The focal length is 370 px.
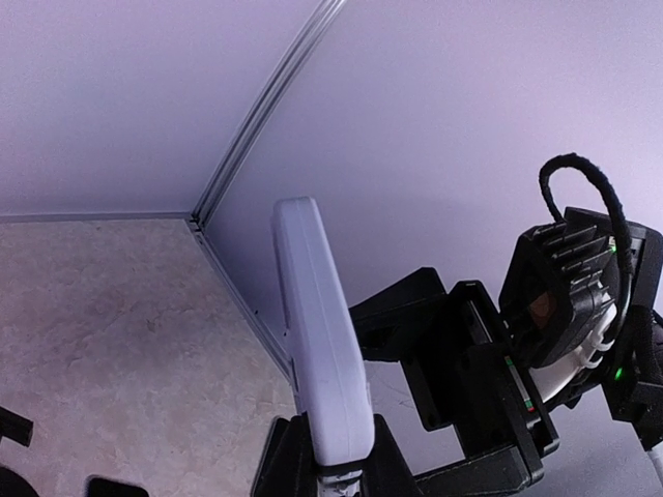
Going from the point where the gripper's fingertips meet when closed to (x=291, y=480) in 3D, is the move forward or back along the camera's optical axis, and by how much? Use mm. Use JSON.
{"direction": "back", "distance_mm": 34}

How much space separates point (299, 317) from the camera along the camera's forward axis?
0.073m

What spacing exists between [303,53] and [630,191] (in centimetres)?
57.9

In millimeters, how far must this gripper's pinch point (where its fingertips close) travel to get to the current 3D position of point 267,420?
466

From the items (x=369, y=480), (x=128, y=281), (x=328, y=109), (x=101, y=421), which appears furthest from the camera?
(x=328, y=109)

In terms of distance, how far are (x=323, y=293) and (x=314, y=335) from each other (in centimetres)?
1.0

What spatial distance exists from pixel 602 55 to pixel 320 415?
1.802 ft

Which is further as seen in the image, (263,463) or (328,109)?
(328,109)

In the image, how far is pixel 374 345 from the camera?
7.35 inches

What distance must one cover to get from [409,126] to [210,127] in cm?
36.9

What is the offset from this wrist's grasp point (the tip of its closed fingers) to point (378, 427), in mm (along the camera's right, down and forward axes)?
(9, -12, -21)

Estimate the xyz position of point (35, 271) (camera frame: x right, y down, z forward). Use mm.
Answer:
(-438, 33, 416)

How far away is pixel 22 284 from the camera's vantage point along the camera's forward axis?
386 millimetres

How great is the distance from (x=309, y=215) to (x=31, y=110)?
54.3 cm

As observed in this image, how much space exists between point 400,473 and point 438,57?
561 millimetres

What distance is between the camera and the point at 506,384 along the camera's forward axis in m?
0.139

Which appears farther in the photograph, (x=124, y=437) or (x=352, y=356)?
(x=124, y=437)

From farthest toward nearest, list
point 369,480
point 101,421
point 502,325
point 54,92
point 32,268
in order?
point 32,268 → point 54,92 → point 101,421 → point 502,325 → point 369,480

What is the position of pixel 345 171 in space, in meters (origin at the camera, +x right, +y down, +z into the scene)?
(0.021, -0.128, 0.594)

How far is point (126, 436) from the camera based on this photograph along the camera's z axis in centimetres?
35.3

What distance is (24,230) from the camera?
44.2 cm

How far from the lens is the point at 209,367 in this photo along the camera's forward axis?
51.3 cm

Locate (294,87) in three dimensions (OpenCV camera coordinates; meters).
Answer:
(-0.072, -0.305, 0.644)

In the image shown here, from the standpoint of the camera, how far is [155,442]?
37.2cm

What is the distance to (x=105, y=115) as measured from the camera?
0.471 metres

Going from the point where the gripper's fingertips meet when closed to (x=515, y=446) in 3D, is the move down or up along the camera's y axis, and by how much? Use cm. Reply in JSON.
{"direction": "down", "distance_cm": 3.0}
